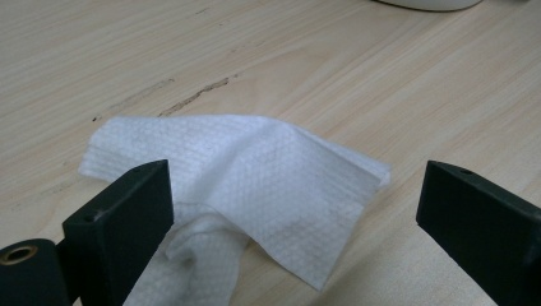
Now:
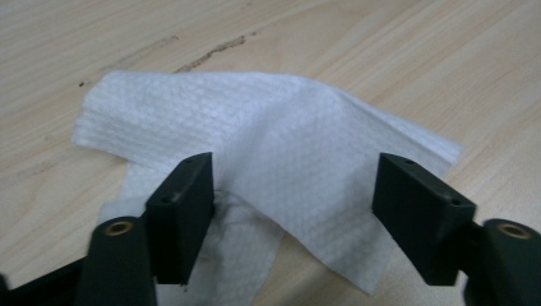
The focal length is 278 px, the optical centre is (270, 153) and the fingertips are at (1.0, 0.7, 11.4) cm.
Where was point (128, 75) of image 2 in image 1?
[126, 119]
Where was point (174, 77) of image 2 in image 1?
[163, 119]
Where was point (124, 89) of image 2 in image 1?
[123, 130]
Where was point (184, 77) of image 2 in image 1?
[171, 119]
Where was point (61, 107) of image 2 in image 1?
[77, 138]
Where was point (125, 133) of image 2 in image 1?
[121, 164]
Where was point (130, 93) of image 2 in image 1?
[127, 133]
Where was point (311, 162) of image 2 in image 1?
[271, 182]
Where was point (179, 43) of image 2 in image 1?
[174, 85]
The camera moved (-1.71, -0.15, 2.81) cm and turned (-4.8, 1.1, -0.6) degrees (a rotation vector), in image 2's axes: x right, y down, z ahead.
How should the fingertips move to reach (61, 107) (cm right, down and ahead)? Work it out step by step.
Same point in image 1: (77, 138)
Lens distortion: small
Corrected for the turn = (77, 138) rotated by (4.8, -1.1, 0.6) degrees = (68, 112)
Disparity in x = 68 - 61 = 7 px, too small to triangulate
Estimated depth ~ 13.6 cm
Right of the camera = (x - centre x) * depth / focal length = (61 - 270) * 13.6 / 278 = -10.2 cm
Down from the camera = (y - centre y) * depth / focal length = (107 - 153) * 13.6 / 278 = -2.3 cm
Offset = (right, down, depth) - fingertips = (-10.2, -2.3, 13.6) - (1.0, 0.7, 11.4) = (-11.2, -3.0, 2.2) cm
Would closing now pinch that exact spot? no
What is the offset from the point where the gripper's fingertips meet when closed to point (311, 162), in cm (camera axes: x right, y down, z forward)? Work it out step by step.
Same point in image 1: (271, 182)
Lens distortion: small
Corrected for the turn = (271, 182) rotated by (4.8, -1.1, 0.6) degrees = (265, 159)
Disparity in x = 265 - 311 = -46 px
Pixels from centre = 265 - 270 = -5 px
Depth = (focal length * move right - pixels from centre * move ahead) / disparity = (278 * (-1.71) - (-5) * 2.81) / (-46) = (-475.38 - (-14.05)) / (-46) = -461.33 / (-46) = 10.0 cm
Right of the camera = (x - centre x) * depth / focal length = (311 - 270) * 10.0 / 278 = 1.5 cm
Down from the camera = (y - centre y) * depth / focal length = (162 - 153) * 10.0 / 278 = 0.3 cm
Offset = (right, down, depth) - fingertips = (1.5, 0.3, 10.0) - (1.0, 0.7, 11.4) = (0.5, -0.4, -1.4) cm
Would closing now pinch that exact spot? yes
